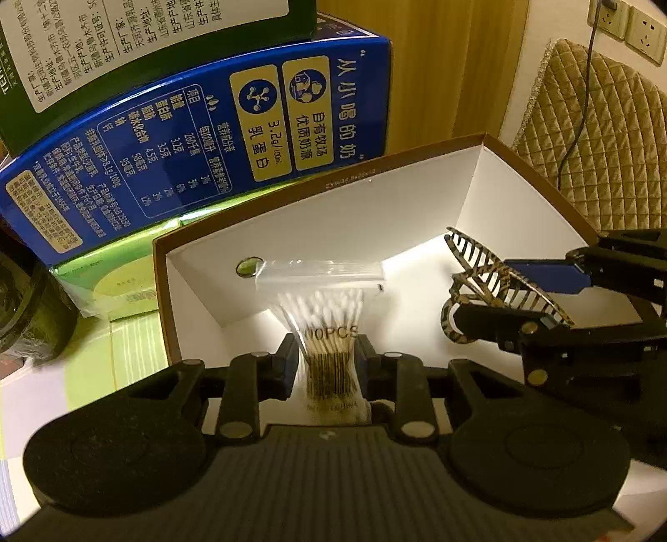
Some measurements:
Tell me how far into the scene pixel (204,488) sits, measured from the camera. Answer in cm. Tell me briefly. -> Roughly 4.3 centimeters from the viewpoint.
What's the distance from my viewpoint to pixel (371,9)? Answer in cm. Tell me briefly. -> The camera is 29.9 centimeters from pixel (371,9).
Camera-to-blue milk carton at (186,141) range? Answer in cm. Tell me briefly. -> Somewhere near 15.4 centimeters.
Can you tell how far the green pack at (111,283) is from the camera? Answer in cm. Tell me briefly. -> Roughly 20.3 centimeters.
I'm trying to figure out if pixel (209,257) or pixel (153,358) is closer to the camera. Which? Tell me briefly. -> The closer one is pixel (209,257).
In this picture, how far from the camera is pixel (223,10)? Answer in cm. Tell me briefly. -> It's 10.7 centimeters away.
